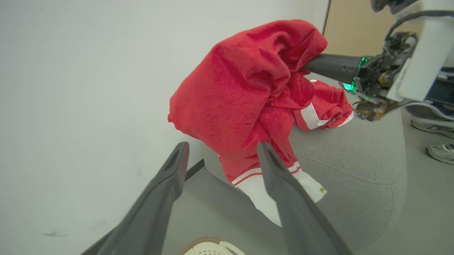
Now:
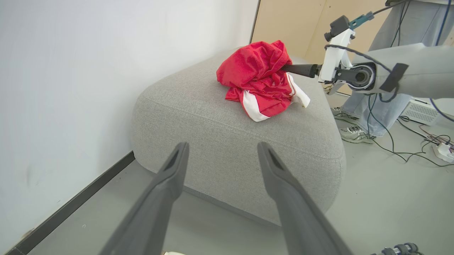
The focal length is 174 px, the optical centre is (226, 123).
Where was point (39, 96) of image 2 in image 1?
[149, 120]
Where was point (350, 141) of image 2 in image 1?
[446, 161]
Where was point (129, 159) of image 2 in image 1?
[200, 165]
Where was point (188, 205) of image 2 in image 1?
[246, 208]
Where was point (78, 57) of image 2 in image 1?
[171, 93]
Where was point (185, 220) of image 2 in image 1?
[242, 220]
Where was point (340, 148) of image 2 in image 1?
[395, 174]
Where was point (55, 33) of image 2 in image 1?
[158, 80]
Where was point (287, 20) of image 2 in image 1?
[362, 19]
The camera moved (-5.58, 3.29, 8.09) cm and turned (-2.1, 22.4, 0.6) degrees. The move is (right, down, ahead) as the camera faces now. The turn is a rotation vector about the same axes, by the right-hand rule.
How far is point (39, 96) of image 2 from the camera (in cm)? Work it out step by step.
Match in image 1: (149, 120)
Lens distortion: too large to triangulate
Estimated depth ≈ 32.3 cm
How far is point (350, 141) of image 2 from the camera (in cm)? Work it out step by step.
Match in image 1: (446, 161)
Lens distortion: too large to triangulate
Estimated depth ≈ 103.1 cm
